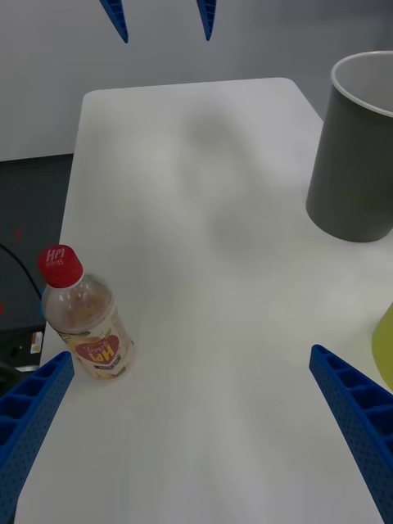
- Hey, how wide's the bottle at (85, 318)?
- 6.1 centimetres.
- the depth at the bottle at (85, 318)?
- 29.1 centimetres.
